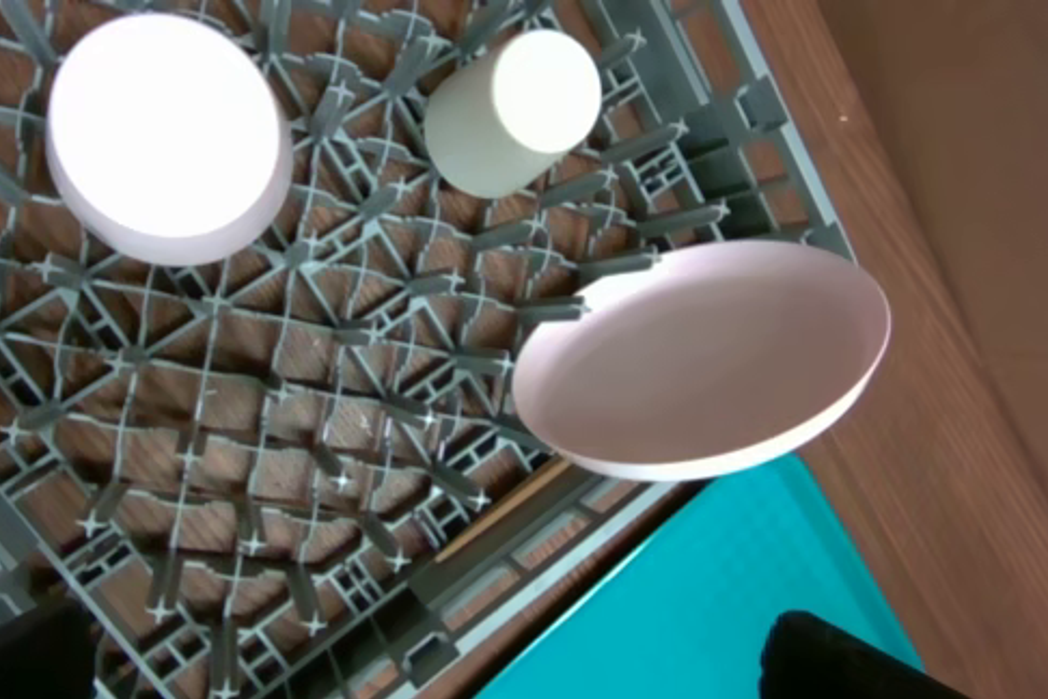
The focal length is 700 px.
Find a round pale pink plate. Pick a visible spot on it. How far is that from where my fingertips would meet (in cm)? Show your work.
Where the fingertips would meet: at (423, 638), depth ≈ 9.5 cm
Round pale pink plate: at (714, 363), depth ≈ 36.3 cm
Forward = object depth - fingertip depth = 36.3 - 9.5 = 26.8 cm
Right of the fingertips ≈ 14.8 cm
Down from the fingertips ≈ -4.8 cm
Distance = √(forward² + right² + down²) = √(26.8² + 14.8² + (-4.8)²) = 31.0 cm
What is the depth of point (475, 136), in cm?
35.5
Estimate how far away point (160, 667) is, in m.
0.41
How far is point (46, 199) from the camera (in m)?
0.37
